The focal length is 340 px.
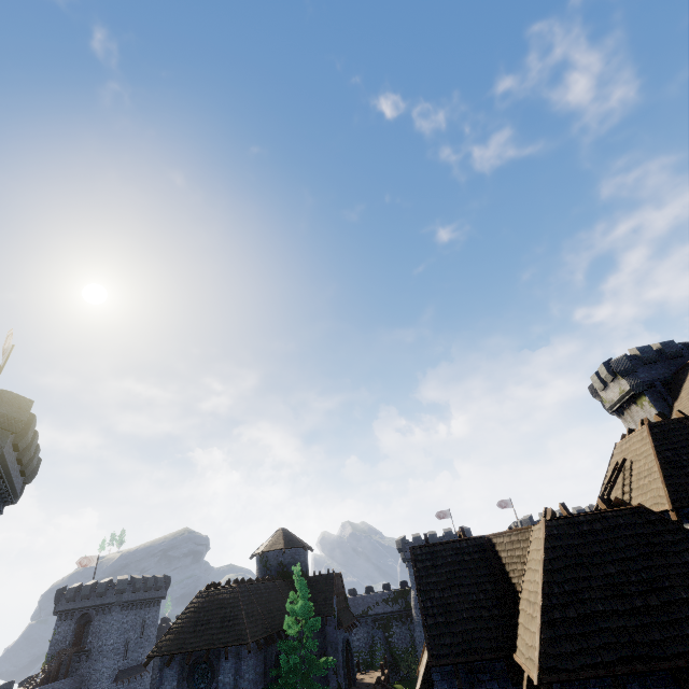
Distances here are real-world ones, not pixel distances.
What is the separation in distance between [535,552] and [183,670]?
24350 mm

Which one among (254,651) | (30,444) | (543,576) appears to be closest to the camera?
(543,576)

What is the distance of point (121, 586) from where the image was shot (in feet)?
164

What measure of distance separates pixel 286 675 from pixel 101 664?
141ft

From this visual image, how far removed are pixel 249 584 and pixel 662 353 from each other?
43.4 meters

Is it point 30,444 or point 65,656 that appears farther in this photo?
point 65,656

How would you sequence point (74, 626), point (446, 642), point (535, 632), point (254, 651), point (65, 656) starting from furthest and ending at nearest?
point (74, 626) > point (65, 656) > point (254, 651) > point (446, 642) > point (535, 632)

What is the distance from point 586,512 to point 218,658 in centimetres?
2418

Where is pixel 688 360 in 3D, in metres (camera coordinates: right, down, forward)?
(33.26, 1.51, 33.31)

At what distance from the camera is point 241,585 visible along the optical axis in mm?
25844

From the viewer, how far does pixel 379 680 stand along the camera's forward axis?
3178 cm

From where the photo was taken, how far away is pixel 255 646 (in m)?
23.1

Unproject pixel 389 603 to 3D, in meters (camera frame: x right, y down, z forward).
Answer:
(6.98, 40.44, 53.81)

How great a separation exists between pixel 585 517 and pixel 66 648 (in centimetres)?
6899

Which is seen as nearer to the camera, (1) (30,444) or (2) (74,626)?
(1) (30,444)

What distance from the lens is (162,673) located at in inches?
871

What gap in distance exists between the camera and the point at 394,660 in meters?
50.5

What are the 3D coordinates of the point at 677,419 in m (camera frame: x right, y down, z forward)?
(13.85, 3.11, 14.32)

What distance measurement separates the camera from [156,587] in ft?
183

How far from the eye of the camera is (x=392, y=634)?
171 feet

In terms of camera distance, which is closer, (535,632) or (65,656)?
(535,632)

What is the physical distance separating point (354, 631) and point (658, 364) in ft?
181

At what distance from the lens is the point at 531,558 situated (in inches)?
445
